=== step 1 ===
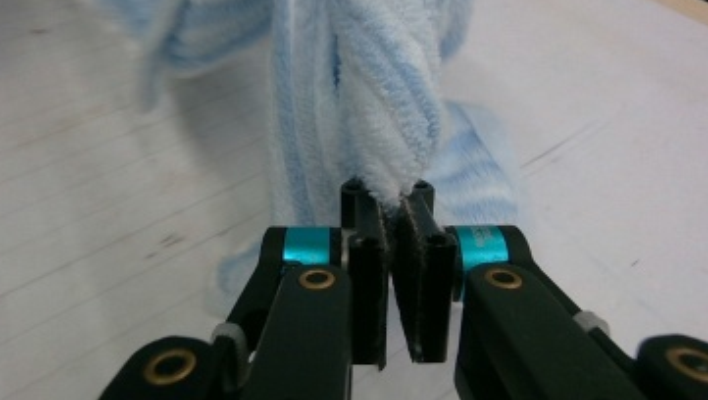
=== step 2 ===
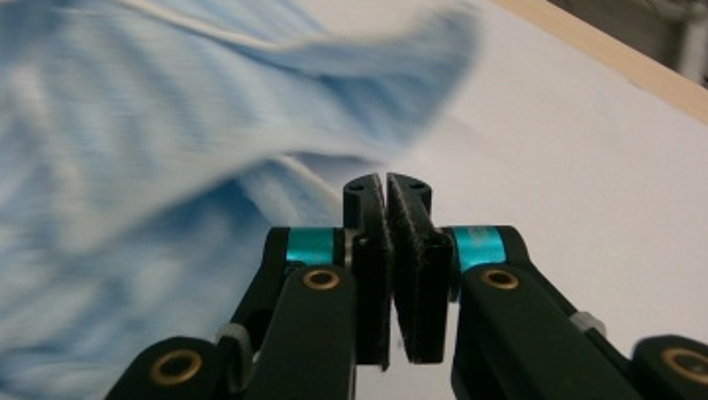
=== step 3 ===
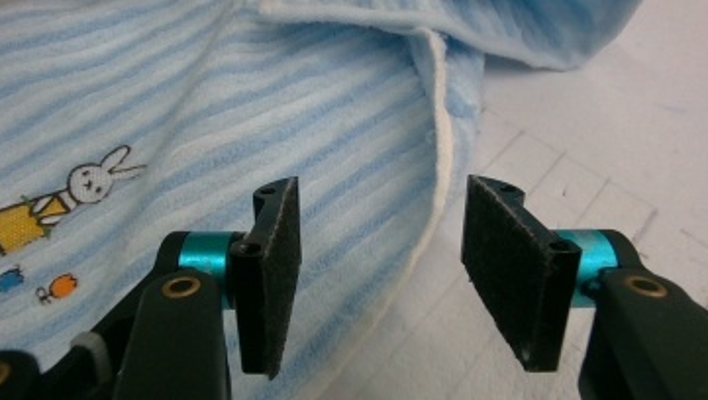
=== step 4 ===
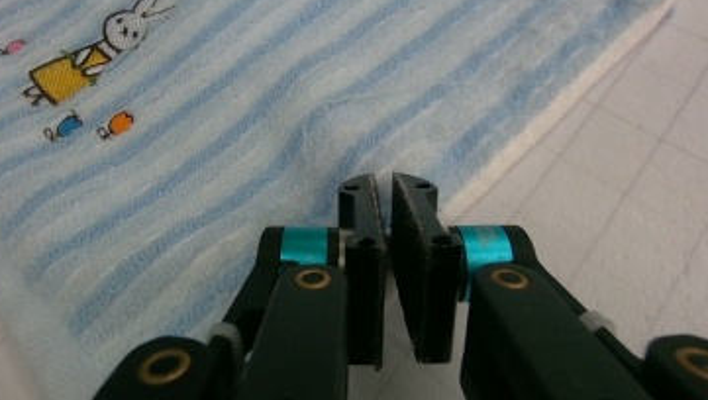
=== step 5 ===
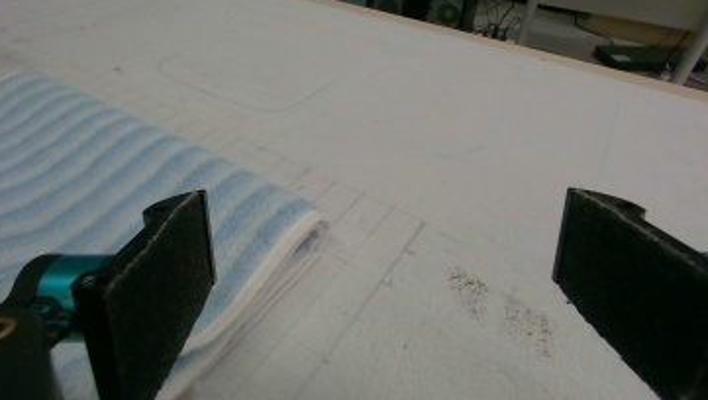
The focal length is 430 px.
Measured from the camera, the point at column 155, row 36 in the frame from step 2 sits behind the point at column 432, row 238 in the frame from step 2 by 14.1 cm.
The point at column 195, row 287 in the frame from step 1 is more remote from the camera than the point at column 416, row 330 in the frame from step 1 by 7.7 cm.
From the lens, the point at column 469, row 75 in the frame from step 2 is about 25.2 cm away.
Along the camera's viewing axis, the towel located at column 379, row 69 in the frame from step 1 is 9.8 cm out.
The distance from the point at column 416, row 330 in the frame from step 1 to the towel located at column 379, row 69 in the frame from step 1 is 5.7 cm.
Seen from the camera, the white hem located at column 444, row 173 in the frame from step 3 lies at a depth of 15.9 cm.
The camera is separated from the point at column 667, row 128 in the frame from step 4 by 12.8 cm.
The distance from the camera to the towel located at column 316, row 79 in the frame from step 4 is 14.0 cm.
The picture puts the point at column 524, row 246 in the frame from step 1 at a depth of 8.3 cm.
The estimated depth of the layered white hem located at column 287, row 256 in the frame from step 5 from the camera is 19.8 cm.
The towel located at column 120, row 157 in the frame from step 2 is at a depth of 18.2 cm.
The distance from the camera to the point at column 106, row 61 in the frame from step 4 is 14.7 cm.
